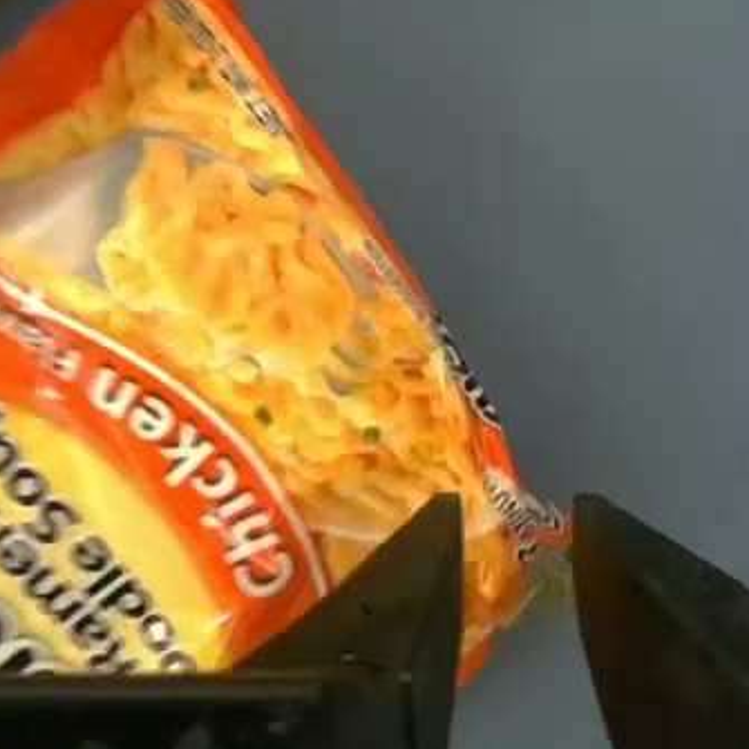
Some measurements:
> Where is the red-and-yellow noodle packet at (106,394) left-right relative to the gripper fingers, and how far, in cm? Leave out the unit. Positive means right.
-6.5
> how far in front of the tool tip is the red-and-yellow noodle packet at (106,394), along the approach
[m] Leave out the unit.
0.010
